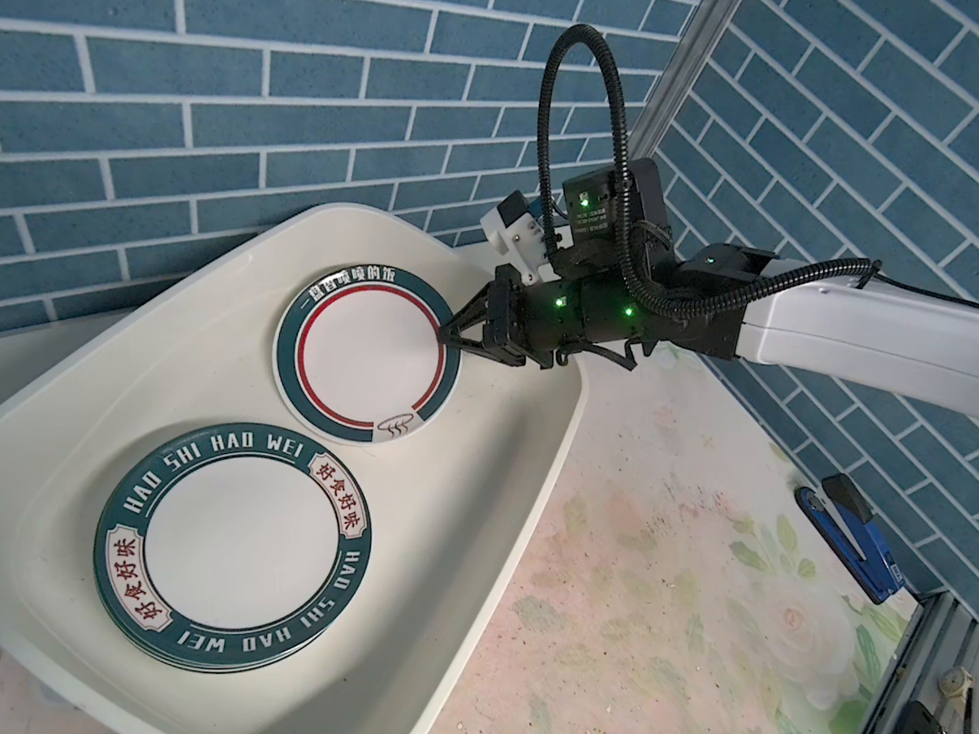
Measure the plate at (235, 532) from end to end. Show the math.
Physical size ≈ 18.0 cm
Edge pixels: (232, 423), (232, 671)
Apparent size = 671 − 423 = 248 px
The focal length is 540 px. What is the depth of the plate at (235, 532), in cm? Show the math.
Distance = focal length × physical size / apparent size = 540 × 18.0 / 248 = 39.2 cm
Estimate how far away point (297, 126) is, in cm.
49.6
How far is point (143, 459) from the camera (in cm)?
40.4
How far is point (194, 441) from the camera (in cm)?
42.6
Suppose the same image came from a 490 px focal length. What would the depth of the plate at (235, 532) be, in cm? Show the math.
Distance = focal length × physical size / apparent size = 490 × 18.0 / 248 = 35.6 cm
